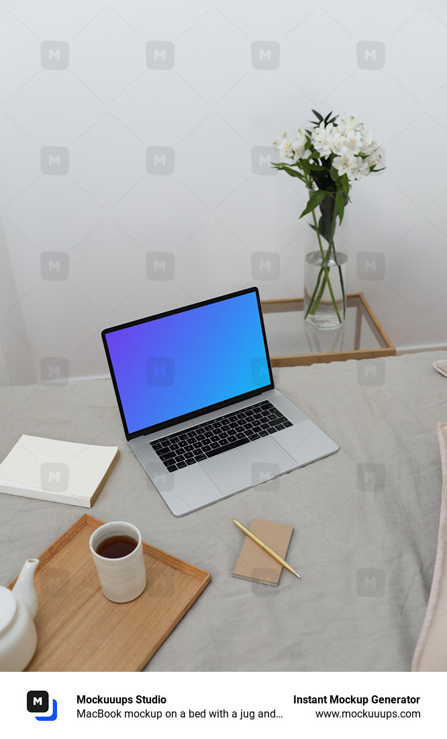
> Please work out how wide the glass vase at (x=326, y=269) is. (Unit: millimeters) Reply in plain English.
The glass vase at (x=326, y=269) is approximately 96 millimeters in width.
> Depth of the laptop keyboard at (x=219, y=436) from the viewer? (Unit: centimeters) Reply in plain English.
The estimated depth of the laptop keyboard at (x=219, y=436) from the camera is 158.2 centimeters.
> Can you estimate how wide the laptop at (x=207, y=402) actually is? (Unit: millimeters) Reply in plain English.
For the laptop at (x=207, y=402), the width is 380 millimeters.
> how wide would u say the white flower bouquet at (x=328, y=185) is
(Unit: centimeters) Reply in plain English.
Side to side, the width of the white flower bouquet at (x=328, y=185) is about 22.9 centimeters.
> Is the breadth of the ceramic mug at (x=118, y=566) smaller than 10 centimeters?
Yep
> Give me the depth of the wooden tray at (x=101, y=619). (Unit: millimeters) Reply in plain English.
The camera sees the wooden tray at (x=101, y=619) at a depth of 1278 millimeters.
